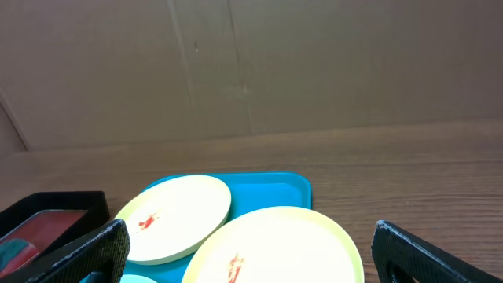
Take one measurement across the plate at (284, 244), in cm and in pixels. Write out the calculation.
True size ≈ 17.6 cm
Edges: (203, 244), (354, 244)
Size in the image = 354 - 203 = 151 px
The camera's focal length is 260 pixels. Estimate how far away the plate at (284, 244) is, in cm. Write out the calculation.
Distance = focal length · true size / size in the image = 260 · 17.6 / 151 = 30.3 cm
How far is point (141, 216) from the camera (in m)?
0.417
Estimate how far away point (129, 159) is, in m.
0.655
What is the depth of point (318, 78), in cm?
56.0
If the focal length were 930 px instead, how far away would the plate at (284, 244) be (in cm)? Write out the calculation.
Distance = focal length · true size / size in the image = 930 · 17.6 / 151 = 108.4 cm
